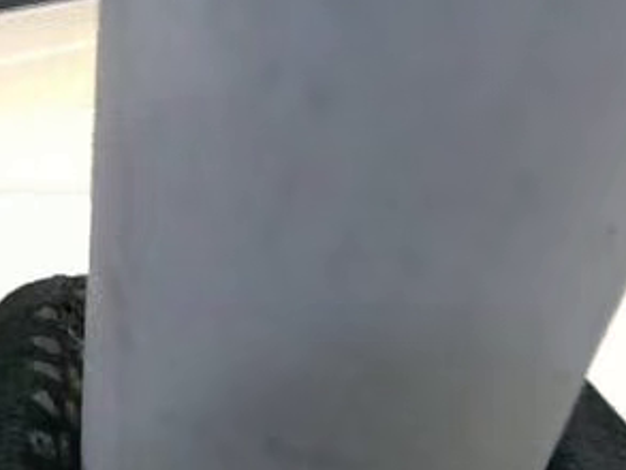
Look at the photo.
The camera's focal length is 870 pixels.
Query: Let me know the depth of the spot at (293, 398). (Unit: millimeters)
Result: Roughly 52 mm.
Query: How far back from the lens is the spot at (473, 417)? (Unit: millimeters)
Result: It's about 55 mm away.
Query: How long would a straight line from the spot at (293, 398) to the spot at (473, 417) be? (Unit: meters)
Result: Somewhere around 0.011 m.
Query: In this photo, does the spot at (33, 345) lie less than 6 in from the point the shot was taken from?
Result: Yes
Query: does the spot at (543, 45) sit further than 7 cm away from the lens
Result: No
